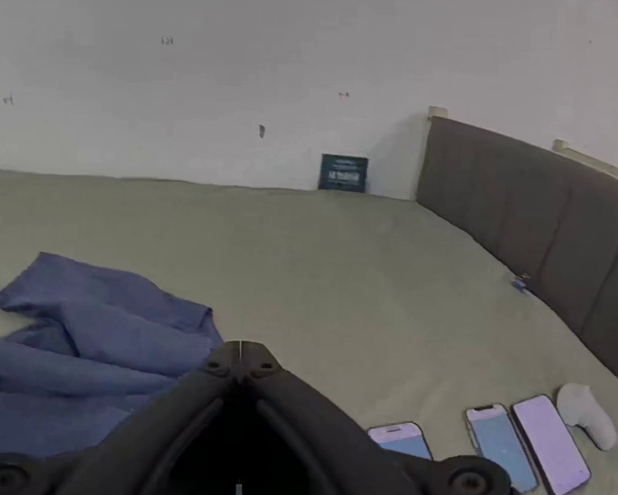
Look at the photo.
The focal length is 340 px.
- Depth estimate for the spot at pixel 258,237, please. Answer in m. Roughly is fine.
- 0.76 m
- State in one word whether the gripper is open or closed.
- Closed
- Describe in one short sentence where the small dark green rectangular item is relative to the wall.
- The dark green rectangular item is next to the wall, at the far edge of the bed.
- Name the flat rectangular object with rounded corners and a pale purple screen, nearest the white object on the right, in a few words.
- a smartphone
- What's the range from the camera to the green bed at pixel 320,264, in m? Roughly is fine.
- 0.69 m
